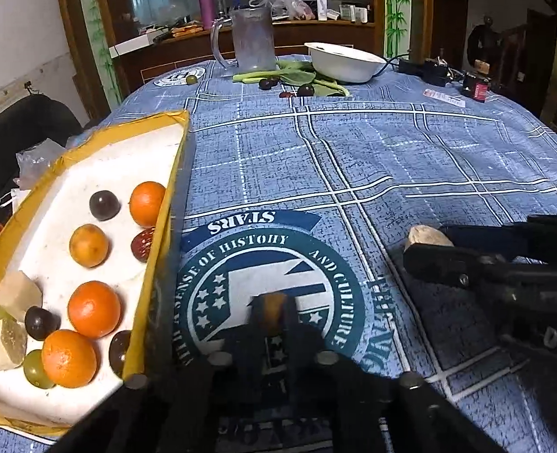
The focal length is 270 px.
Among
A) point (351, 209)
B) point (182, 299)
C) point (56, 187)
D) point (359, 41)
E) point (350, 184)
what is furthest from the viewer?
point (359, 41)

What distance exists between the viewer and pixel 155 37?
0.88 m

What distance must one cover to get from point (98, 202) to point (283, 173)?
165 mm

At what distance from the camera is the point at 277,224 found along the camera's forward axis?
19.3cm

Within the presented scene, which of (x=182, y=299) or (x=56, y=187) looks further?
(x=56, y=187)

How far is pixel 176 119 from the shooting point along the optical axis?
262 mm

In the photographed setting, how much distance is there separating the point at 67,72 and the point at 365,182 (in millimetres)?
1741

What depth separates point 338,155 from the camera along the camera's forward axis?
24.7 cm

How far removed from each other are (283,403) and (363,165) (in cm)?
20.0

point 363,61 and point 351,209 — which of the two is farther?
point 363,61

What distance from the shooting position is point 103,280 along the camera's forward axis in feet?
0.54

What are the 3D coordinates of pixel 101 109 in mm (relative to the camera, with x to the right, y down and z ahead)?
(-1007, -680, 1215)

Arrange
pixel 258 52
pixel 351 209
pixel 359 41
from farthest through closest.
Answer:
pixel 359 41
pixel 258 52
pixel 351 209

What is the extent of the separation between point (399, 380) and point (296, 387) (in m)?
0.03

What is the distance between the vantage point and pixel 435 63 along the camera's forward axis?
0.43 meters

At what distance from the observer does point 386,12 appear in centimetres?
94.6

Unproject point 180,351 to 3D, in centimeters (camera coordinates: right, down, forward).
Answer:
(-5.3, 6.7, 13.0)

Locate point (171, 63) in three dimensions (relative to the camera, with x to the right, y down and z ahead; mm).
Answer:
(-475, -731, 992)

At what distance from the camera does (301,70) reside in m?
0.46

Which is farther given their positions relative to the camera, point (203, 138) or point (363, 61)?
point (363, 61)

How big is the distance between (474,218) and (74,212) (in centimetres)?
37.4

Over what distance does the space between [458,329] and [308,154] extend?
197 millimetres

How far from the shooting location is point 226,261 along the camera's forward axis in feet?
0.57
